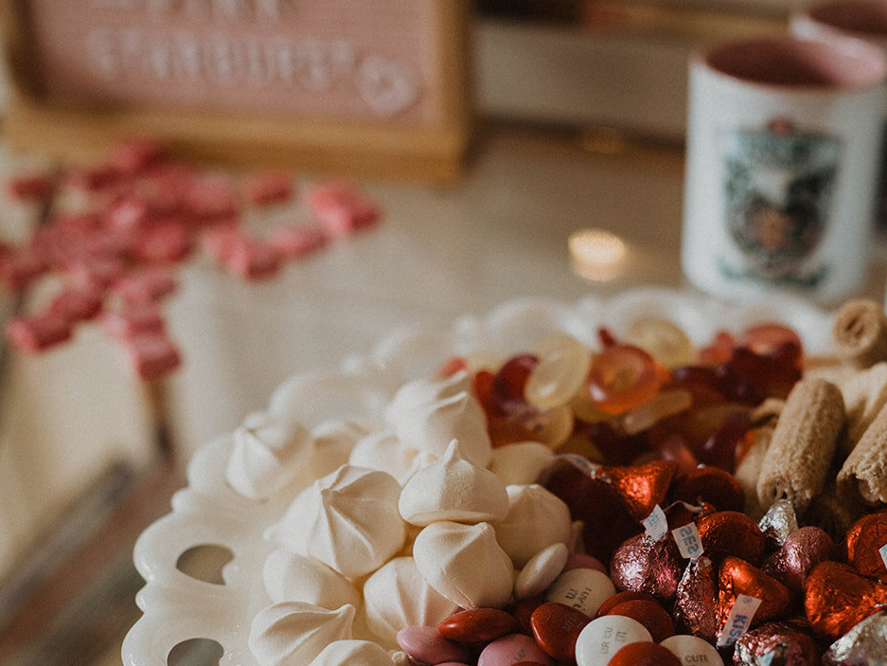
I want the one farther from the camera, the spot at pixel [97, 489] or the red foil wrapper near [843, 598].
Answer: The spot at pixel [97, 489] lies farther out.
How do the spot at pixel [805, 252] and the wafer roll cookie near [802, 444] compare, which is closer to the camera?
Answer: It looks like the wafer roll cookie near [802, 444] is nearer.
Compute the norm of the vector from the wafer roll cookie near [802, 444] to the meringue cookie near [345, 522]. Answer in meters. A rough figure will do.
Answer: I get 0.12 meters.
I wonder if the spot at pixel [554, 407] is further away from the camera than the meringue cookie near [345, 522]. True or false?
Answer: true
